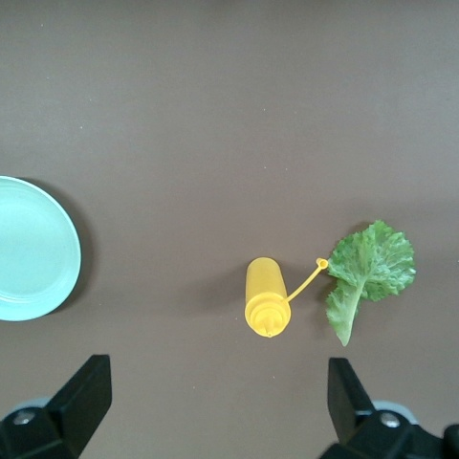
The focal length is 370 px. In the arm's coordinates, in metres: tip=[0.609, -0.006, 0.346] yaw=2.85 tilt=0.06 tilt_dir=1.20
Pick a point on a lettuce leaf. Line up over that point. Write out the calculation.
Lettuce leaf: at (371, 263)
Where the gripper would land: (237, 229)
Gap right in the picture: about 0.179 m
Gap up in the picture: about -0.044 m
Picture right, in the arm's axes = (cos(yaw), sin(yaw)) = (cos(2.85), sin(2.85)) = (-0.958, 0.287)
Picture up, in the arm's axes = (-sin(yaw), cos(yaw)) = (-0.287, -0.958)
Move = gap right * picture right + gap up * picture up = 0.179 * (-0.958, 0.287) + (-0.044) * (-0.287, -0.958) = (-0.159, 0.094) m
Target = tip + move = (0.609, -0.006) + (-0.159, 0.094) = (0.450, 0.088) m
Length of the move = sqrt((-0.159)^2 + 0.094^2) = 0.185 m
Lined up already (within 0.02 m)? 0.185 >= 0.02, so no
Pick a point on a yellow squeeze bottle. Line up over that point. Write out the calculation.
Yellow squeeze bottle: at (267, 310)
Where the gripper would land: (237, 229)
Gap right in the picture: about 0.031 m
Gap up in the picture: about -0.055 m
Picture right, in the arm's axes = (cos(yaw), sin(yaw)) = (cos(2.85), sin(2.85)) = (-0.958, 0.287)
Picture up, in the arm's axes = (-sin(yaw), cos(yaw)) = (-0.287, -0.958)
Move = gap right * picture right + gap up * picture up = 0.031 * (-0.958, 0.287) + (-0.055) * (-0.287, -0.958) = (-0.014, 0.062) m
Target = tip + move = (0.609, -0.006) + (-0.014, 0.062) = (0.595, 0.056) m
Length of the move = sqrt((-0.014)^2 + 0.062^2) = 0.064 m
Lined up already (within 0.02 m)? 0.064 >= 0.02, so no
